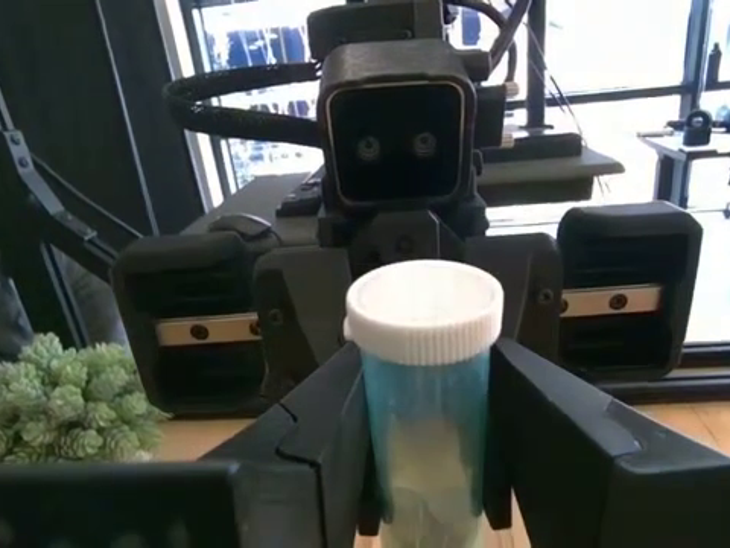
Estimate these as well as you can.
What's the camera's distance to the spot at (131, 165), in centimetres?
263.8 centimetres.
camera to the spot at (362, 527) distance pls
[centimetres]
9.6 centimetres.
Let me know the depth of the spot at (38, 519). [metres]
0.037 metres.
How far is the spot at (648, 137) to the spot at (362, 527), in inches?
97.6 inches.
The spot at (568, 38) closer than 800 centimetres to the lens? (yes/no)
Yes.
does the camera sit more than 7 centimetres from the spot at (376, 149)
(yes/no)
Yes.
